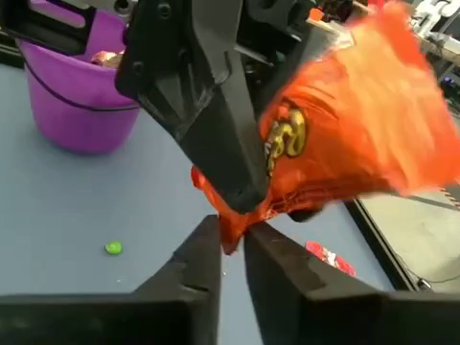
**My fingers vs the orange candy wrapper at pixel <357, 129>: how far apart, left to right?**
3.6 centimeters right

